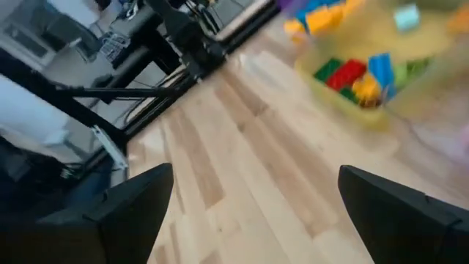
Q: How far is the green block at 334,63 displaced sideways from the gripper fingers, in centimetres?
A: 17.3 centimetres to the right
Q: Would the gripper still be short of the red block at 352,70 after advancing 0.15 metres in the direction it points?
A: yes
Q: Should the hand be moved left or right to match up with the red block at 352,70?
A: right
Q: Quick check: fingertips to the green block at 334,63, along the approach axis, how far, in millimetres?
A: 367 millimetres
